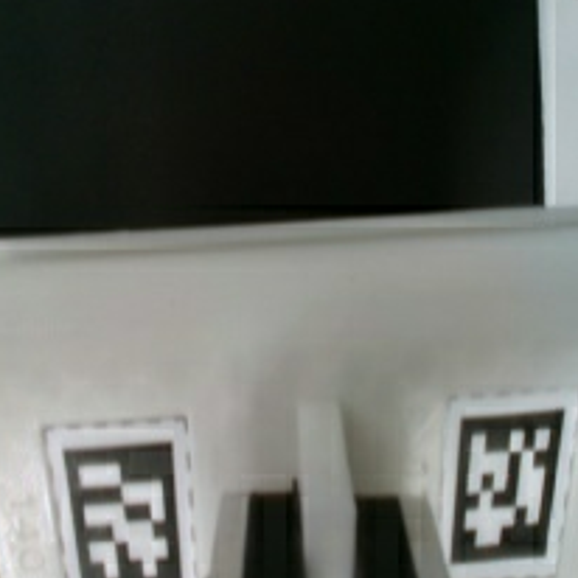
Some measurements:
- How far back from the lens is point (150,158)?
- About 0.132 m
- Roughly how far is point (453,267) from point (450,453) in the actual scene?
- About 0.027 m
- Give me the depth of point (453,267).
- About 0.103 m
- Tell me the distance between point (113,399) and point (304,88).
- About 0.070 m
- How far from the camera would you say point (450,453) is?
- About 0.112 m
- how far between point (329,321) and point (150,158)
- About 0.063 m
